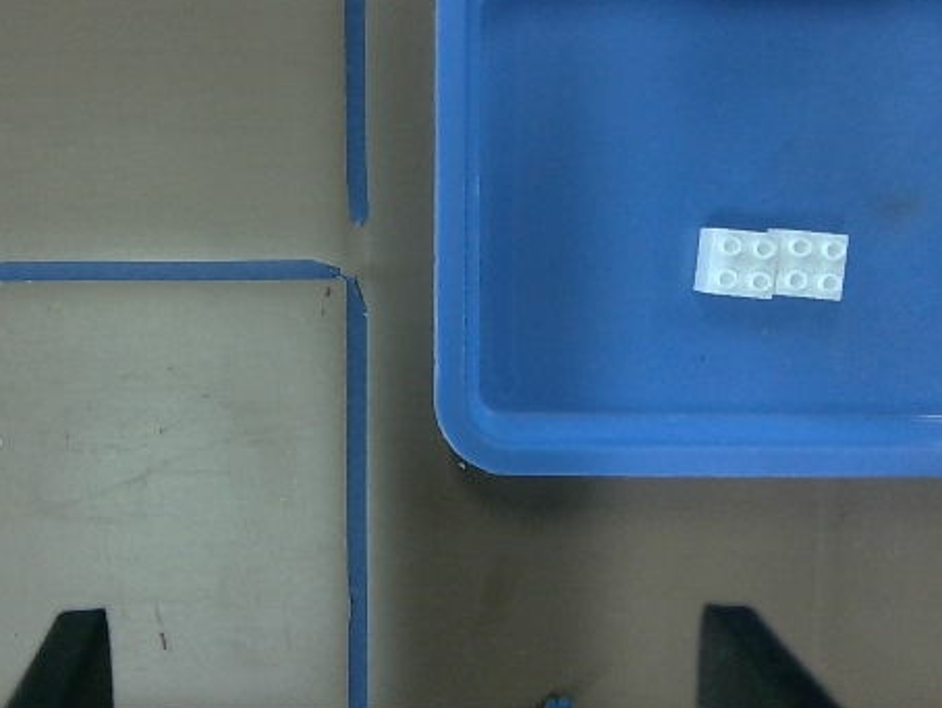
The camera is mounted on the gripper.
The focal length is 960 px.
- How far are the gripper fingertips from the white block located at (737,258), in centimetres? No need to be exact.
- 36 cm
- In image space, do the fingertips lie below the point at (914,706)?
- no
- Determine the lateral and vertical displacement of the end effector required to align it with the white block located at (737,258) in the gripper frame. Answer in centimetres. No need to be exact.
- right by 18 cm, then up by 3 cm
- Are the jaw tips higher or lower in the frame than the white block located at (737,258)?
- lower
